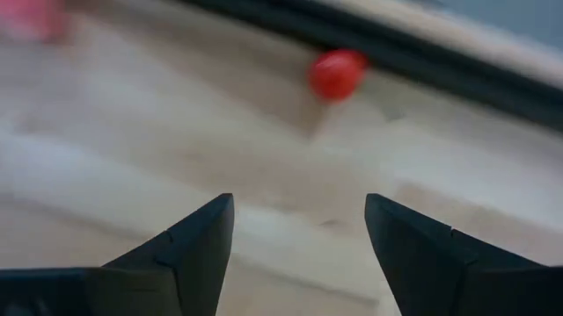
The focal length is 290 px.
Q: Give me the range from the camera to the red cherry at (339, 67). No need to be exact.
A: 15 cm
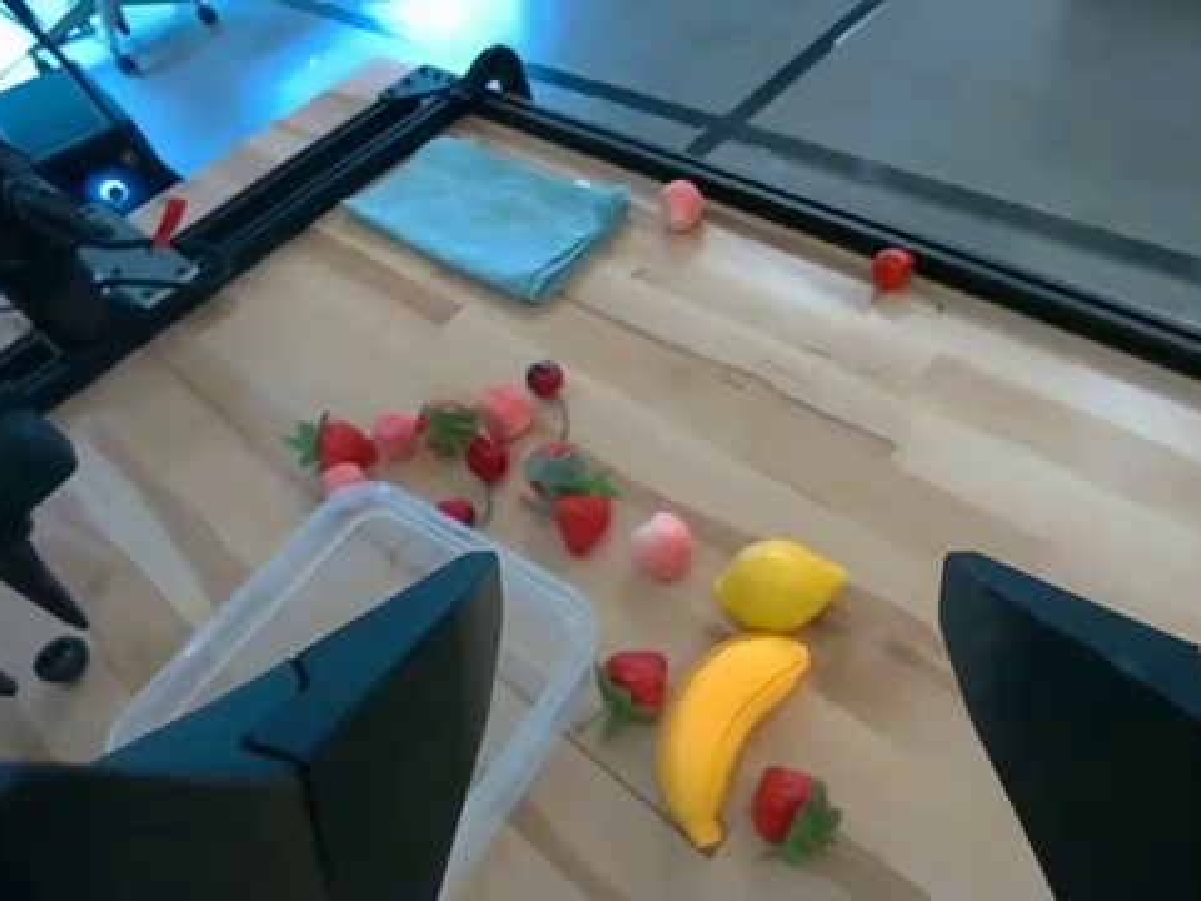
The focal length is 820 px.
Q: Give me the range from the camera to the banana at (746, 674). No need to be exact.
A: 37 cm
